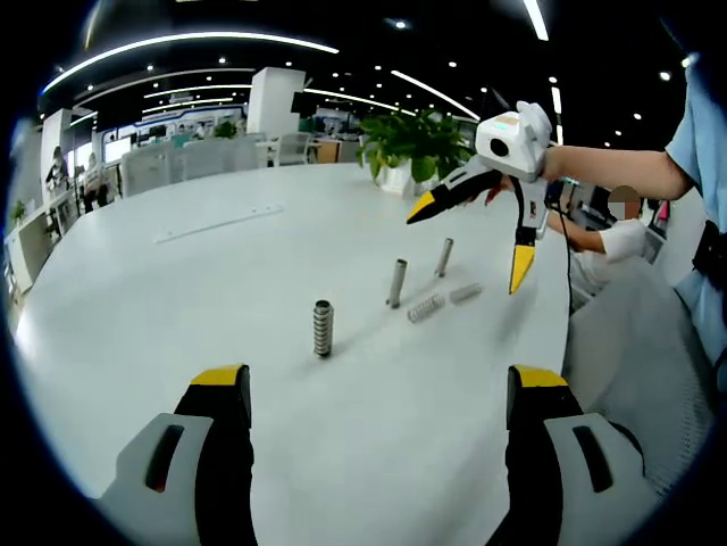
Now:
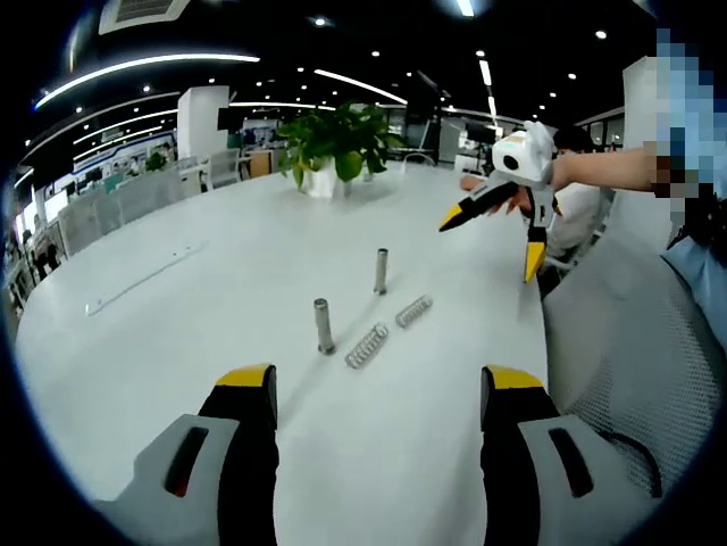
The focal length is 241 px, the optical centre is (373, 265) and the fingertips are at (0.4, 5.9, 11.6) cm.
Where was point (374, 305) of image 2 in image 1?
[435, 282]
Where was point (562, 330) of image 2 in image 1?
[580, 342]
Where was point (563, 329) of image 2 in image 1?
[581, 341]
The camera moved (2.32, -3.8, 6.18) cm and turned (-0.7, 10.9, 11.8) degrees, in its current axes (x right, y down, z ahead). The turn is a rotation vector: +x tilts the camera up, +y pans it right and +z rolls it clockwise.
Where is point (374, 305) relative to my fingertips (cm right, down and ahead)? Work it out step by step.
Match in image 1: (435, 282)
Lens distortion: small
Corrected for the turn = (435, 282) rotated by (0.7, -10.9, -11.8) degrees = (390, 271)
Shift in y = 271 - 305 = -34 px
Pixels from centre = 271 - 265 = 6 px
Depth = (focal length · move down - pixels from centre · move ahead) / shift = (241 · (-3.8) - 6 · 6.18) / (-34) = (-915.8 - 37.08) / (-34) = -952.88 / (-34) = 28.0 cm
Right of the camera = (x - centre x) · depth / focal length = (374 - 373) · 28.0 / 241 = 0.1 cm
Down from the camera = (y - centre y) · depth / focal length = (305 - 265) · 28.0 / 241 = 4.6 cm
Offset = (right, down, depth) - fingertips = (0.1, 4.6, 28.0) - (0.4, 5.9, 11.6) = (-0.3, -1.3, 16.4) cm
Would the fingertips close on that exact spot? no
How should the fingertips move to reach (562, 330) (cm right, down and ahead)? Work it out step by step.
Match in image 1: (580, 342)
Lens distortion: too large to triangulate
Depth ≈ 21.8 cm
Right of the camera ≈ 23.0 cm
Down from the camera ≈ 7.9 cm
Offset = (right, down, depth) - fingertips = (23.0, 7.9, 21.8) - (0.4, 5.9, 11.6) = (22.6, 2.0, 10.2) cm
Would the fingertips close on that exact spot? no
